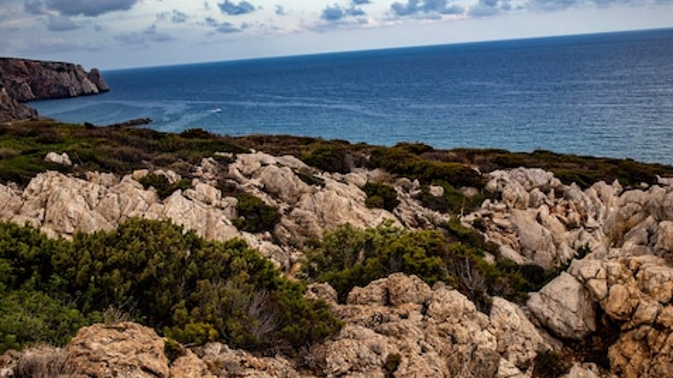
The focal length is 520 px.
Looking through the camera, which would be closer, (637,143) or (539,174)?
(539,174)

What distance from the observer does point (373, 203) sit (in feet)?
81.6

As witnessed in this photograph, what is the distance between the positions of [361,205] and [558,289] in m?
13.3

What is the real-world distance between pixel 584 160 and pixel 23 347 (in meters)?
50.1

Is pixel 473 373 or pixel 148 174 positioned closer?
pixel 473 373

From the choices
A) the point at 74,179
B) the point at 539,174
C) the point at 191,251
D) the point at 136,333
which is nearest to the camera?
the point at 136,333

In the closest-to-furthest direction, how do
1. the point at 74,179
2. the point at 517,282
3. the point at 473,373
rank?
the point at 473,373
the point at 517,282
the point at 74,179

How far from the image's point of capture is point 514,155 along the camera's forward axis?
45203 mm

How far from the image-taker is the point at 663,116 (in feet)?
254

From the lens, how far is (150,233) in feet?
37.3

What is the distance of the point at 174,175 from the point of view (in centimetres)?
2364

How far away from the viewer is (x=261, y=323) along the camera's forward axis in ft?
30.0

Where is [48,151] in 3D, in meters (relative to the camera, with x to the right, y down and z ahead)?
(-13.67, -1.79, 25.02)

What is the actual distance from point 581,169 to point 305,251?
29747 millimetres

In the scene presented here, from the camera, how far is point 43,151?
81.5ft

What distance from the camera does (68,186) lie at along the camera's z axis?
19518 mm

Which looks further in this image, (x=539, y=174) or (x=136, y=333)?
(x=539, y=174)

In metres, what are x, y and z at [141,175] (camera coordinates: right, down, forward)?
(-8.46, -0.59, 22.87)

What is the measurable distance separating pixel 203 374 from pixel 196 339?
3.17ft

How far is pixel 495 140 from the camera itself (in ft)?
236

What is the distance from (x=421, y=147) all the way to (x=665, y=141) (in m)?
38.4

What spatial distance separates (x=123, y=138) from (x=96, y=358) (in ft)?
95.6

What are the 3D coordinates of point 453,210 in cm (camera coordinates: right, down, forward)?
(617, 114, 2749)
